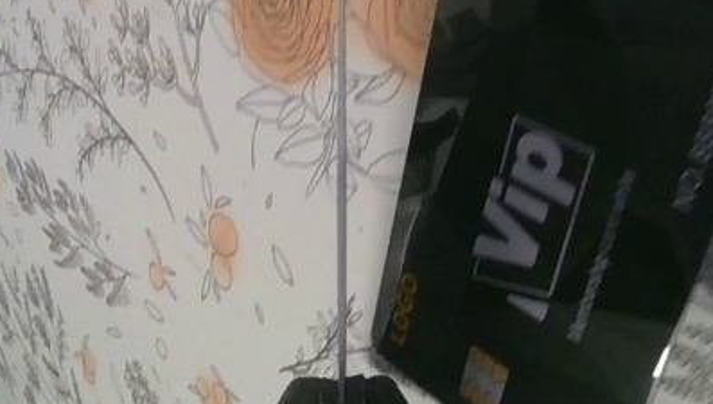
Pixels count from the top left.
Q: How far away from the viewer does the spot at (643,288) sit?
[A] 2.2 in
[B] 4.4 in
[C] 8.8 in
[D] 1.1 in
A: B
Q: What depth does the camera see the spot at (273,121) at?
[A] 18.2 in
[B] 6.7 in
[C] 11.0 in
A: B
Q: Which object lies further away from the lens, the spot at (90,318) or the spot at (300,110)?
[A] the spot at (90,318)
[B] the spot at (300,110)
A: A
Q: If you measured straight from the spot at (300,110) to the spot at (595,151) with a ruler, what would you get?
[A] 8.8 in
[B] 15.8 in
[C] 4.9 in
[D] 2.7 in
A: D
